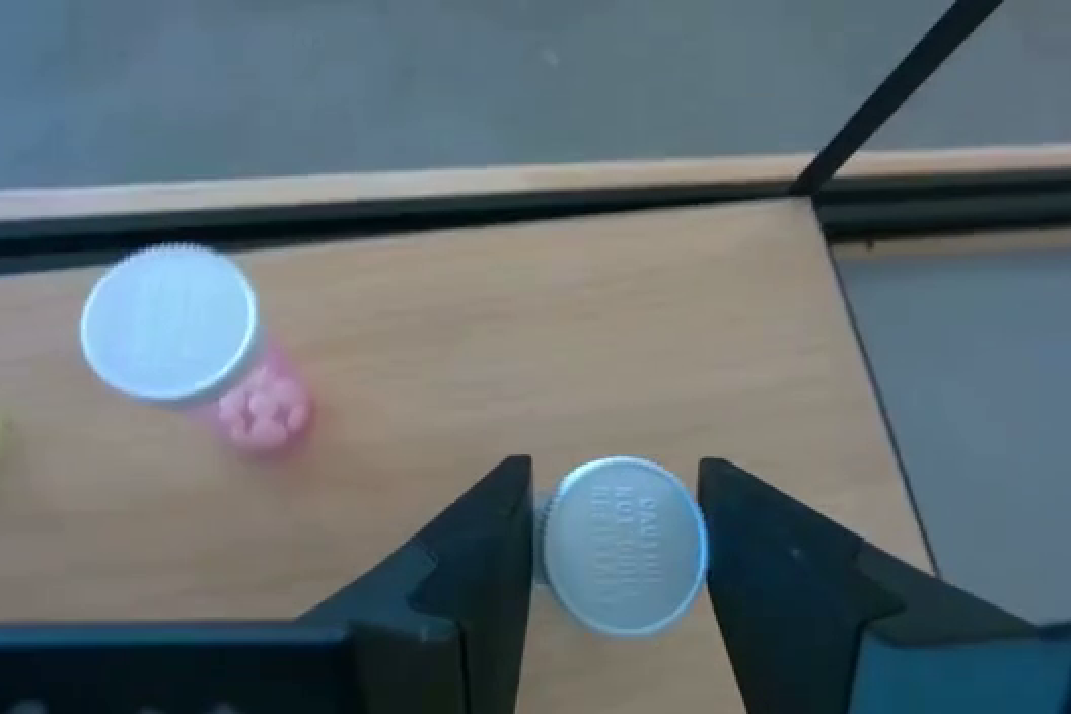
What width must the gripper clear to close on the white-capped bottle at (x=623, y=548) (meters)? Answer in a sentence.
Edge to edge, the white-capped bottle at (x=623, y=548) spans 0.024 m.
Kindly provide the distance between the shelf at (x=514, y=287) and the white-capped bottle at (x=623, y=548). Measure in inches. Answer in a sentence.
A string stretched from the shelf at (x=514, y=287) to the white-capped bottle at (x=623, y=548) would measure 4.0 in.
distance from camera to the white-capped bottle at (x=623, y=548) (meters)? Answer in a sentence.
Measured from the camera, the white-capped bottle at (x=623, y=548) is 0.095 m away.
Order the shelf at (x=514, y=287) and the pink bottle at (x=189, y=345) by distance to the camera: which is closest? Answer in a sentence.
Of the shelf at (x=514, y=287) and the pink bottle at (x=189, y=345), the camera is closer to the pink bottle.
